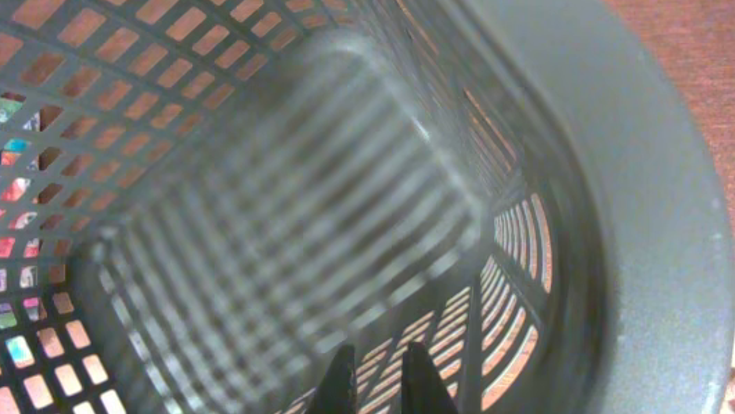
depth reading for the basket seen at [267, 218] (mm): 375
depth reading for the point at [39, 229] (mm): 384
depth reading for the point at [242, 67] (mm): 354
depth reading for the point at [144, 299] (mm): 413
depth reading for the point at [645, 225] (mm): 68
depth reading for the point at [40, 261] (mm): 399
